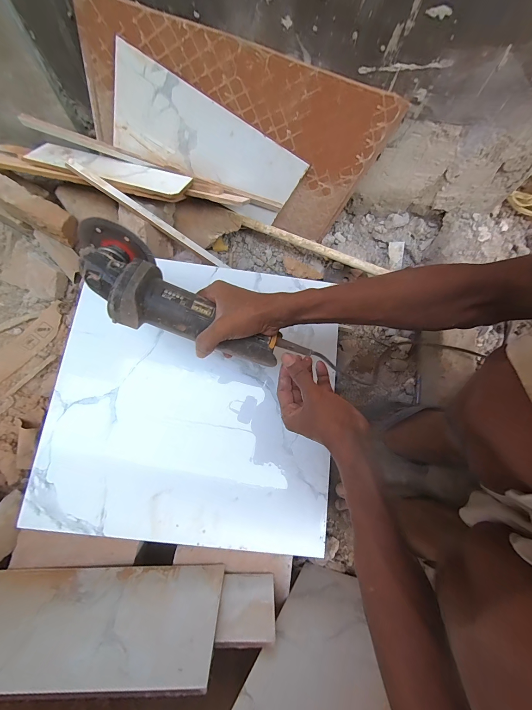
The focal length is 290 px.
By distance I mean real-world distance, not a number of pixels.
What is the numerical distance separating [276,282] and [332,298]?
24.8cm

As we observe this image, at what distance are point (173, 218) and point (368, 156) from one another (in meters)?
0.398

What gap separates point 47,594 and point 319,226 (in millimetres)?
806

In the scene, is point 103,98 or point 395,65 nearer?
point 395,65

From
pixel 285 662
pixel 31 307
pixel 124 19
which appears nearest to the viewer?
pixel 285 662

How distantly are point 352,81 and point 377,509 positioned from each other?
22.71 inches

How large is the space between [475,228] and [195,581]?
0.836 meters

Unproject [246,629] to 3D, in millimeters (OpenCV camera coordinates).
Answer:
(-26, 366, 381)

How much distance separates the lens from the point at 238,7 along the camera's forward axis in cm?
37.3

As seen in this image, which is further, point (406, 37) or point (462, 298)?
point (406, 37)

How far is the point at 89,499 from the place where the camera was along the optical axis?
46.0cm

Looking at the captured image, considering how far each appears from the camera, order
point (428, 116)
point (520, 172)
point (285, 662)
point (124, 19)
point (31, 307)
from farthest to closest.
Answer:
point (31, 307) → point (520, 172) → point (428, 116) → point (124, 19) → point (285, 662)

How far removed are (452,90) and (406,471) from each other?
2.042ft

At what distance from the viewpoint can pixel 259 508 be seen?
0.480 meters

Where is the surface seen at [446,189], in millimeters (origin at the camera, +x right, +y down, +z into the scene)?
(363, -332, 573)

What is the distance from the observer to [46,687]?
0.306 m

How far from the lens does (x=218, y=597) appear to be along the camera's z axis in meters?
0.418

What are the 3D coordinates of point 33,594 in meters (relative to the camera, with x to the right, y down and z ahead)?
(-0.338, 0.348, 0.415)

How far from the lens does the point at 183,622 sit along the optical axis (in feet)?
1.244

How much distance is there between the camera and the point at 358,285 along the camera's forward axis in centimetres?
34.3

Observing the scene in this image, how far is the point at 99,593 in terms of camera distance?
1.368ft

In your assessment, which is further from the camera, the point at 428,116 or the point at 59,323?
the point at 59,323

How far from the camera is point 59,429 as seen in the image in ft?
1.560
